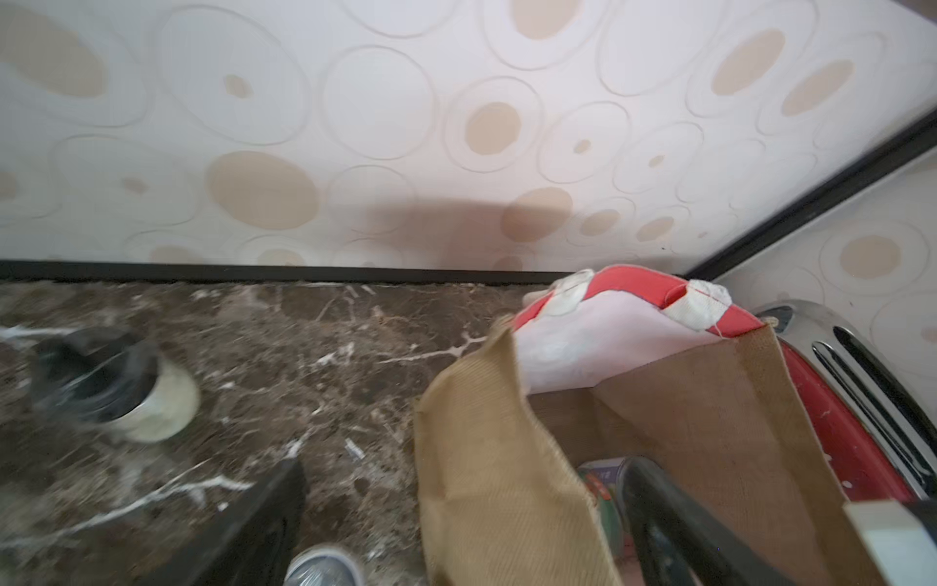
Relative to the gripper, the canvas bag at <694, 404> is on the right.
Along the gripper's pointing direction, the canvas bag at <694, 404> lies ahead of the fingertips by 17.2 centimetres.
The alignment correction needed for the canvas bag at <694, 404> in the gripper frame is 22.1 centimetres right and 14.3 centimetres down.
